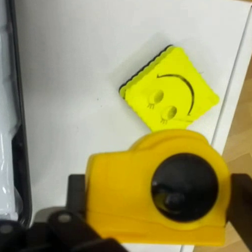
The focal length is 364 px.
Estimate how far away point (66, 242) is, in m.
0.107
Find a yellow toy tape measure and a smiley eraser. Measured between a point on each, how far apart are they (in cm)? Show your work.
Yellow toy tape measure: at (142, 193), depth ~ 15.8 cm
Smiley eraser: at (172, 89), depth ~ 25.0 cm
Difference across the image ~ 6.9 cm
Depth difference = 25.0 - 15.8 = 9.2 cm
Distance = sqrt(difference across the image**2 + depth difference**2) = sqrt(6.9**2 + 9.2**2) = 11.5 cm
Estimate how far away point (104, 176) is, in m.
0.159
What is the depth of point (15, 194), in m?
0.242
